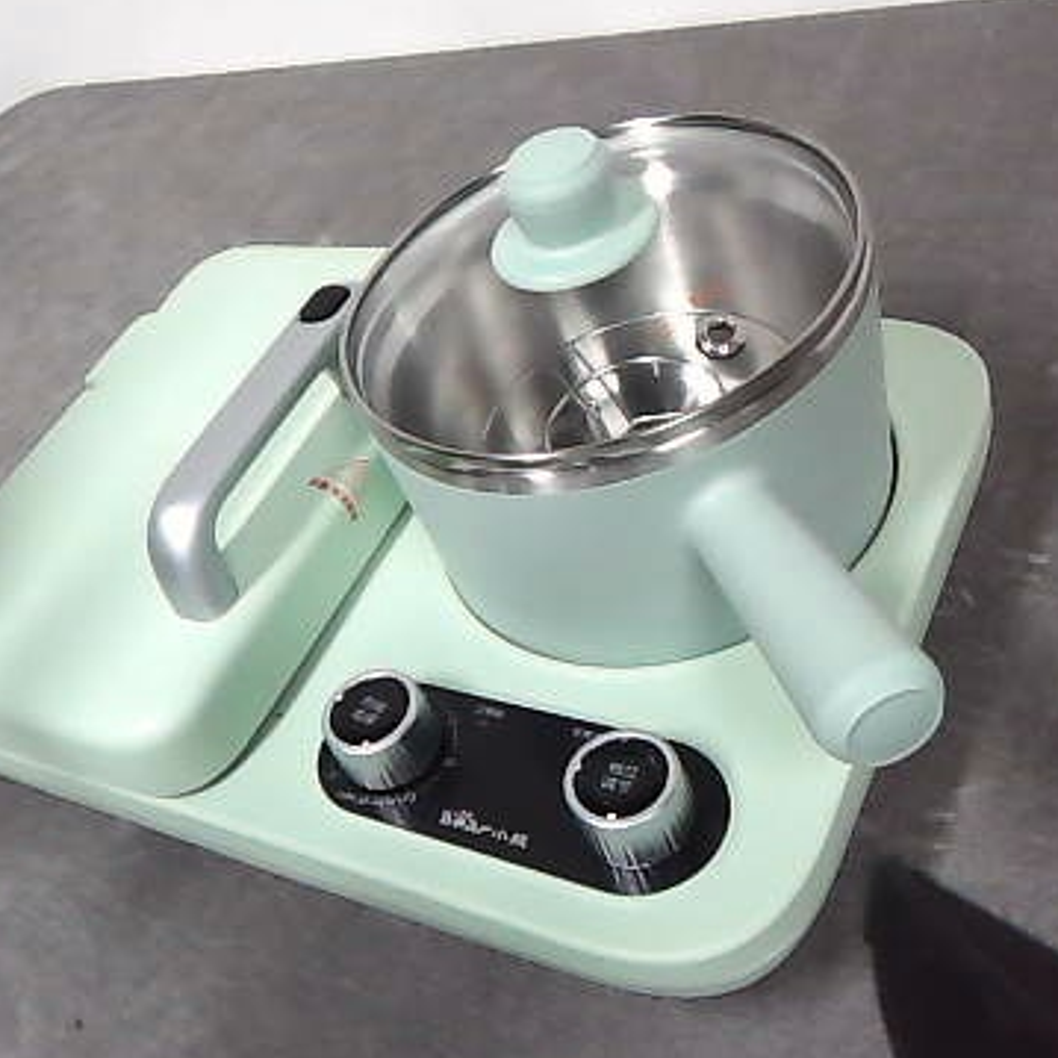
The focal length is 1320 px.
How long is the lid @ <617, 299>, as best you can tell? Round it. Tell me briefly.
Roughly 6 inches.
Find the depth of the lid @ <617, 299>. Round it. Tell me briefly.
Its depth is about 15 inches.
